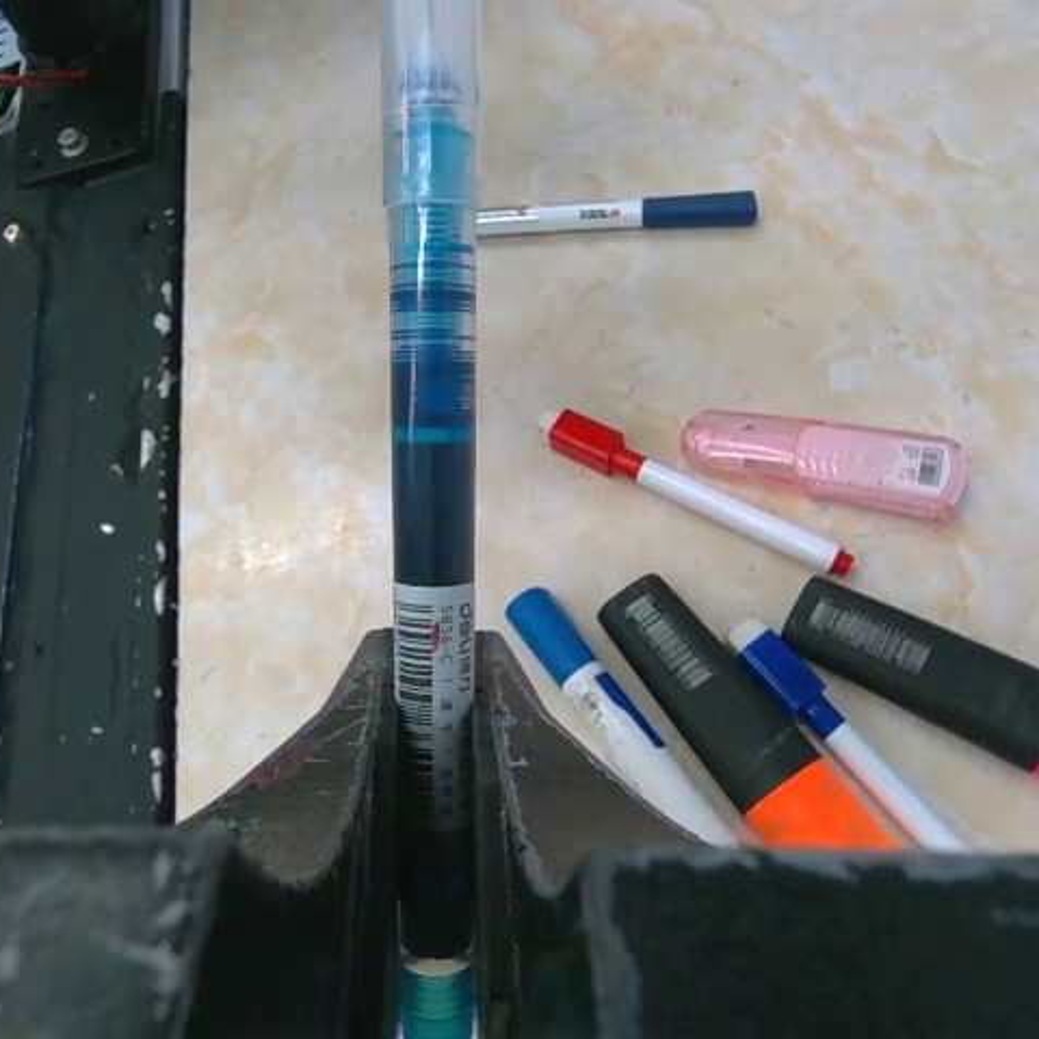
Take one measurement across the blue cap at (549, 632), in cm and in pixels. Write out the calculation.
Physical size ≈ 3.0 cm
Endpoints: (520, 594), (577, 670)
Size in the image = √((577 − 520)² + (670 − 594)²) = 95 px
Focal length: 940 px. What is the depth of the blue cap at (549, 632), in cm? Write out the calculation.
Depth = focal length × physical size ÷ size in the image = 940 × 3.0 ÷ 95 = 29.7 cm
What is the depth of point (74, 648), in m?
0.335
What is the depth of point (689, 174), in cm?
36.7
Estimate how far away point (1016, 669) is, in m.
0.252
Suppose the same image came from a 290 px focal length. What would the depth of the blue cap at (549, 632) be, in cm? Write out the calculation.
Depth = focal length × physical size ÷ size in the image = 290 × 3.0 ÷ 95 = 9.2 cm
